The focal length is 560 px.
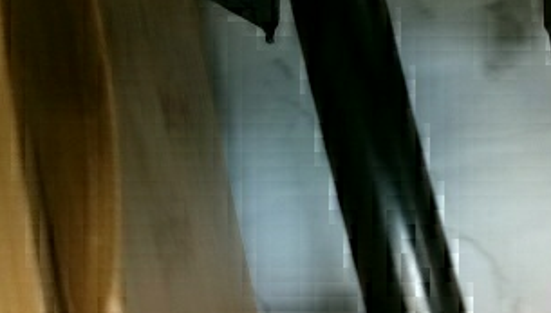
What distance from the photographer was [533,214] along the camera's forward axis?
196mm

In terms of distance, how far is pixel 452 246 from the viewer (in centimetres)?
20.1

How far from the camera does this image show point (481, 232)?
199mm

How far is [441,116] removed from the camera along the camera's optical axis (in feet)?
0.665

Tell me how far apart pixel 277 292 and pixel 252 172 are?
46mm

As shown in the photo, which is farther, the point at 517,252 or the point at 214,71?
the point at 214,71

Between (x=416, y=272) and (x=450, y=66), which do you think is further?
(x=450, y=66)

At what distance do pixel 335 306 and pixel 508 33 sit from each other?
0.119m

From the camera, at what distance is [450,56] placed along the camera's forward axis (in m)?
0.203

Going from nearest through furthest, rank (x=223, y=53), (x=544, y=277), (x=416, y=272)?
(x=416, y=272) < (x=544, y=277) < (x=223, y=53)

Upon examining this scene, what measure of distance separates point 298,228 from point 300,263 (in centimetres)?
1.3

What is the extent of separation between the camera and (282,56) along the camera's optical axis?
0.213 metres

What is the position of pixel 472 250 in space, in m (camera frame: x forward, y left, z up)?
(0.200, -0.071, -0.034)

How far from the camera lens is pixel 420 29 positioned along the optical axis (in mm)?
205

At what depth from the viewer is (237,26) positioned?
217 mm

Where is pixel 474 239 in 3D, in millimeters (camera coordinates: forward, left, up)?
(200, -72, -30)

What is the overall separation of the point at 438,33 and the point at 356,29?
0.103 metres

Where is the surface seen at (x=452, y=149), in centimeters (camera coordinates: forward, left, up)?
(20.2, -6.5, 0.3)

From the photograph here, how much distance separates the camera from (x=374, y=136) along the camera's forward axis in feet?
0.367

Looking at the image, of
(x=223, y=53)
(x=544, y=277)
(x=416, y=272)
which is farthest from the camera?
(x=223, y=53)

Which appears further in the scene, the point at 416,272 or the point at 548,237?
the point at 548,237

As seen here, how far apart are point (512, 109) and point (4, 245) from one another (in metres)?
0.171
